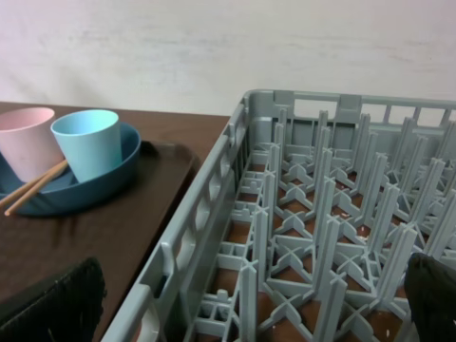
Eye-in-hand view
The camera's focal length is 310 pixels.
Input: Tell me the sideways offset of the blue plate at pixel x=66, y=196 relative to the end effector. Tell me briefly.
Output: About 7.8 inches to the left, I think.
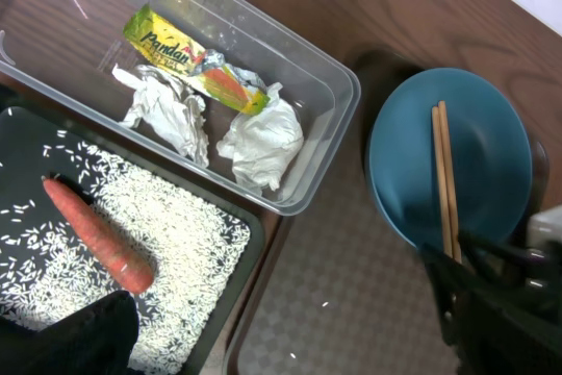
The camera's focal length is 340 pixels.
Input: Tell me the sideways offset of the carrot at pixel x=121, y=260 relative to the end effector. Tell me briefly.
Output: About 5.9 inches to the left, I think.
